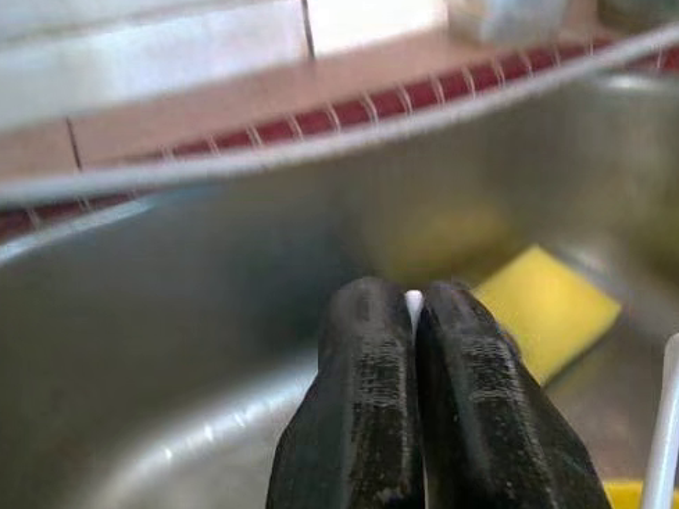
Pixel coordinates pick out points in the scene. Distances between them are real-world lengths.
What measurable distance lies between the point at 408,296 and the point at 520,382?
0.096ft

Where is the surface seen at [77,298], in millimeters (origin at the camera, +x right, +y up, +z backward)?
(-106, -18, -230)

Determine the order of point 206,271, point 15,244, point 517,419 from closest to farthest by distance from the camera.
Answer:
point 517,419 → point 15,244 → point 206,271

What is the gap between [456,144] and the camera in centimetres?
27.6

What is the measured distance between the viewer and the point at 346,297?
0.289 ft

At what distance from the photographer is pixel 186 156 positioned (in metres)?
0.241

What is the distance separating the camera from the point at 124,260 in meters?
0.233

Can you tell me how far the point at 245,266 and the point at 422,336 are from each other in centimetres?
18.7

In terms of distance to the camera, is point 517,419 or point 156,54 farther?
point 156,54

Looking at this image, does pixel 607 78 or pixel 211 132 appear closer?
pixel 211 132

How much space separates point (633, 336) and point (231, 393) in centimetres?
23.8

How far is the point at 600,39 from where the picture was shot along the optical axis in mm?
300

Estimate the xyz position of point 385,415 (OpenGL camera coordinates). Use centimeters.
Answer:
(0.5, -1.8, -6.1)

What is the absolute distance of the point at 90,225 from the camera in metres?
0.222

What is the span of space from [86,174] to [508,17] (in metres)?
0.222

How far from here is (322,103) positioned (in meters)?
0.272

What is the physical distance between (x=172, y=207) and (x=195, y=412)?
11.5cm

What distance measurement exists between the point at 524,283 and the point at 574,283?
3.0cm

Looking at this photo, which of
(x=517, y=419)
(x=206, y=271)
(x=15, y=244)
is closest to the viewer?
(x=517, y=419)

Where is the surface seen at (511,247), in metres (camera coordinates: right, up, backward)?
(0.107, 0.004, -0.344)

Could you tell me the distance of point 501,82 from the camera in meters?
0.279

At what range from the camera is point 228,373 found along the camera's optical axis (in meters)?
0.291

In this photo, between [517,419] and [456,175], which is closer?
[517,419]
